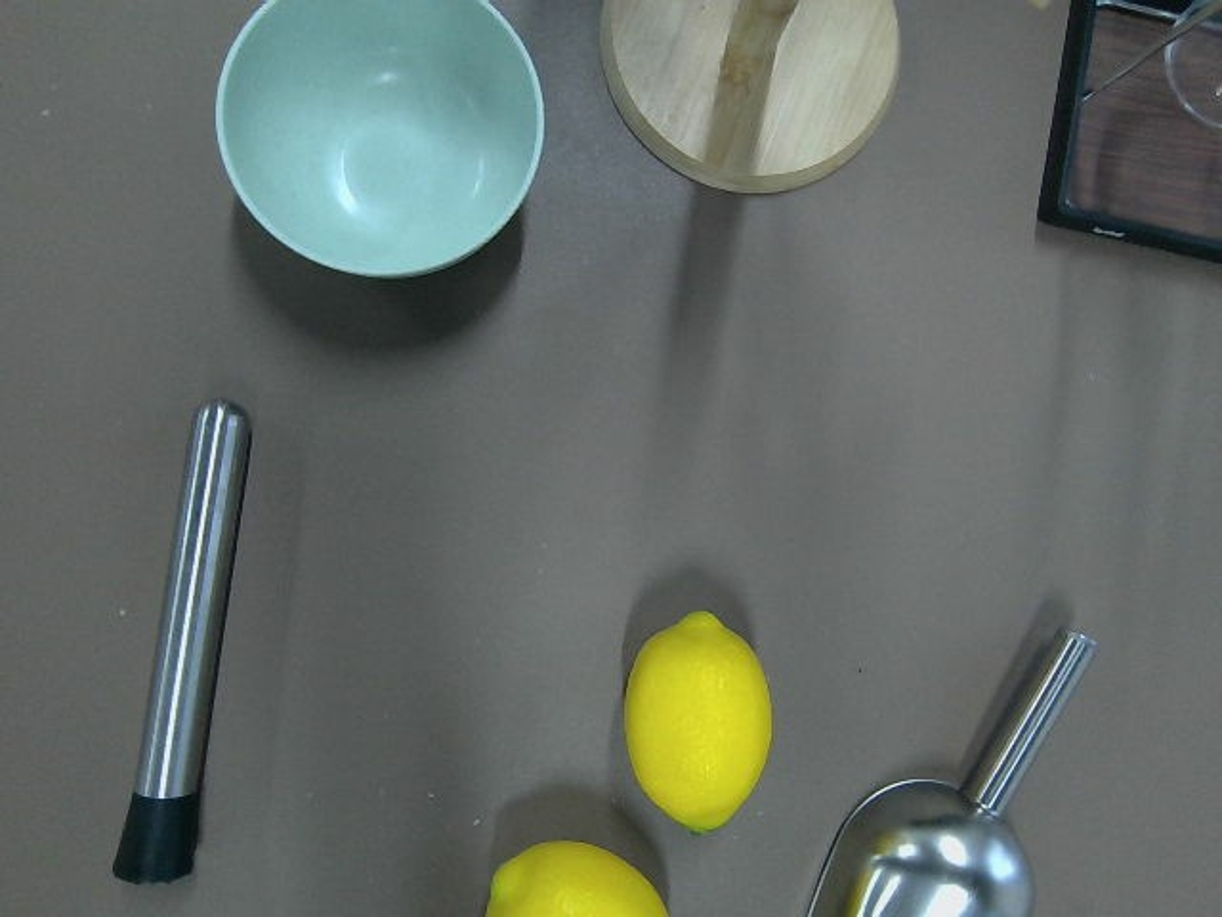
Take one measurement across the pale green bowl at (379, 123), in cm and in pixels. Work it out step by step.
Actual size ~ 13.2 cm
Opposite edges: (218, 138), (541, 138)
Size in the image = 541 - 218 = 323 px
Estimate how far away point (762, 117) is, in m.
0.43
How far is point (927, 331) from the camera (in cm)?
44.3
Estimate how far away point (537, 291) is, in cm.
42.6
